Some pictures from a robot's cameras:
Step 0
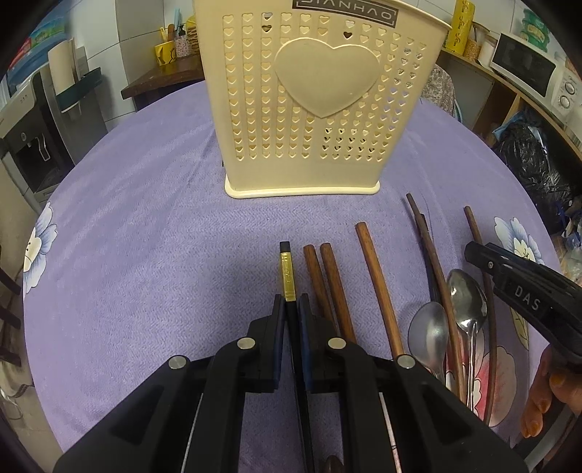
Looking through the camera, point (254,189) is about 17 cm away.
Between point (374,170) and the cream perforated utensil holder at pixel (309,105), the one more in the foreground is the cream perforated utensil holder at pixel (309,105).
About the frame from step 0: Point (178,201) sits 16 cm from the camera.
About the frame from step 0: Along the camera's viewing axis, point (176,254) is 14 cm out.
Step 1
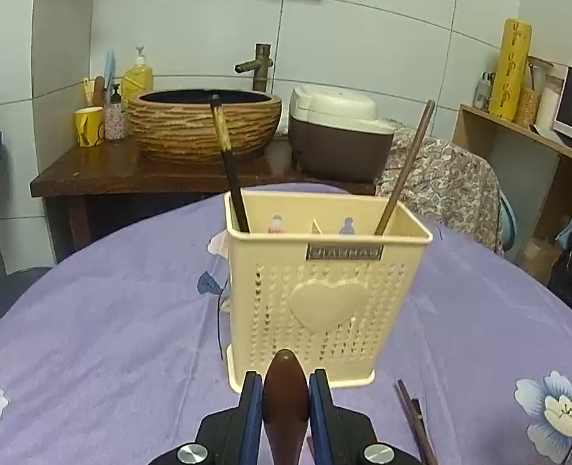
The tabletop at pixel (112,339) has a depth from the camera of 33 cm.
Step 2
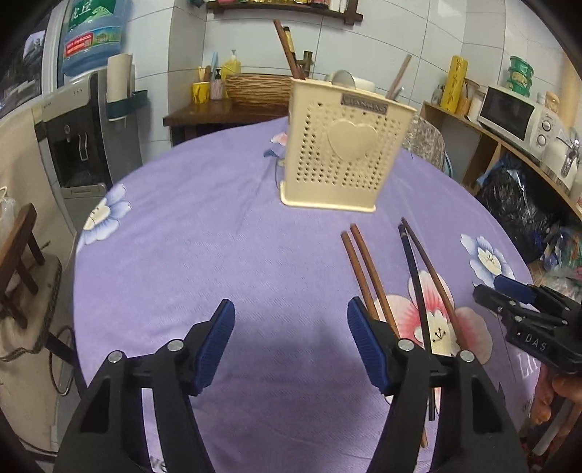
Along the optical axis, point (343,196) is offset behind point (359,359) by 13 cm.
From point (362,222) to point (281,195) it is 11 cm.
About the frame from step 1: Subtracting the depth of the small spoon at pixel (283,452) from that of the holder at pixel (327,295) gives 15 cm.
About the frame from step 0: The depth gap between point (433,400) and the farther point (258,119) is 7 cm.
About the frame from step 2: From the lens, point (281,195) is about 29 cm away.
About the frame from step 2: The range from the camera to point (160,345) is 14 cm.
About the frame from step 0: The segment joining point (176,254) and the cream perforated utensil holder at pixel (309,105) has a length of 13 cm.
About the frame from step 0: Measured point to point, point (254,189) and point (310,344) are 13 cm apart.
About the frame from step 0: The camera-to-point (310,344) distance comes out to 8 cm.
